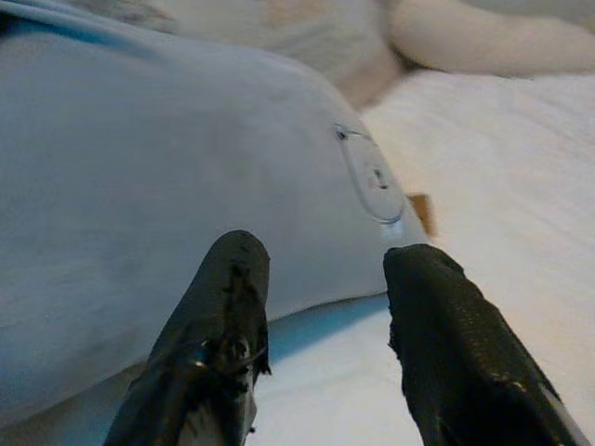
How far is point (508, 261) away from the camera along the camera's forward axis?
352 mm

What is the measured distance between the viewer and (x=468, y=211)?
424 millimetres

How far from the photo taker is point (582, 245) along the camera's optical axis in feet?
1.191

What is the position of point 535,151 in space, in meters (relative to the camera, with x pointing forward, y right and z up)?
(0.533, 0.342, 0.099)

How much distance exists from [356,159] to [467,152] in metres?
0.343

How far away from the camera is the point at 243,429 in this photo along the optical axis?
0.068 metres

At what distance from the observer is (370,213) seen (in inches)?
10.35

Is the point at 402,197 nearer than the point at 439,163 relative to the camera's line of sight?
Yes

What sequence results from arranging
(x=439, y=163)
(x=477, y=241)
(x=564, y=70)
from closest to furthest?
(x=477, y=241) → (x=439, y=163) → (x=564, y=70)

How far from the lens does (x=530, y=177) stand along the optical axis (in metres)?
0.476

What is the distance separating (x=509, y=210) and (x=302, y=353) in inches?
11.58

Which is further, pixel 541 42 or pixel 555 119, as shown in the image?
pixel 541 42

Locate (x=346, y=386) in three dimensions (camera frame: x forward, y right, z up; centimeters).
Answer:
(25.8, 3.5, -11.3)

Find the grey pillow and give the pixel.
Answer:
(140, 186)

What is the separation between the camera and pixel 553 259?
1.148 ft

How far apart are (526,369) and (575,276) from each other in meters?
0.343

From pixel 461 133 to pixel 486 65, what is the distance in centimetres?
39.4

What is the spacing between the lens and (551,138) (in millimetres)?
564
